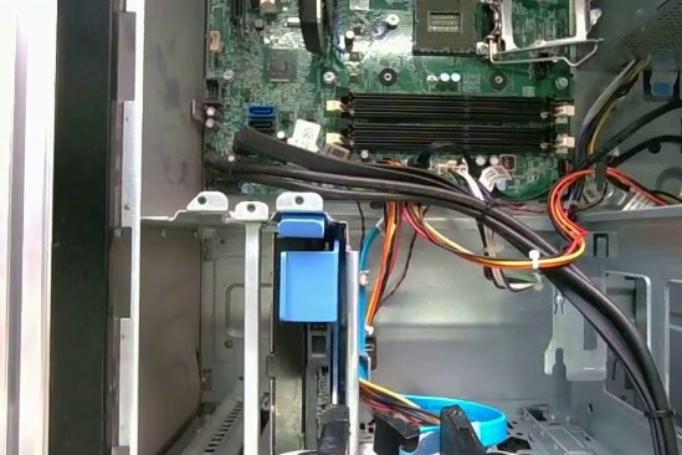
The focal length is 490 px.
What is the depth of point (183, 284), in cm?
29.7
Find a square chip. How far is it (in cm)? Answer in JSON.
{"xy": [445, 18], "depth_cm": 33.0}
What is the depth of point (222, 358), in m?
0.333
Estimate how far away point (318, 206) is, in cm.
18.3
